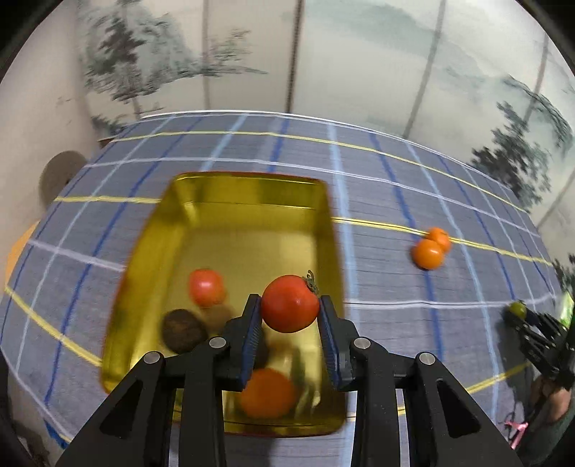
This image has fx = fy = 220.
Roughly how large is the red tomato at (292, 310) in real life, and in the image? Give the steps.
Real span ≈ 2.9 cm
Opposite edges: (270, 283), (305, 327)
Span in pixels = √((305 - 270)² + (327 - 283)²) = 56 px
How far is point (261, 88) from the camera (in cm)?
73.7
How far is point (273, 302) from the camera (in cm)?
10.4
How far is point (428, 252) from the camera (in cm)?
21.5
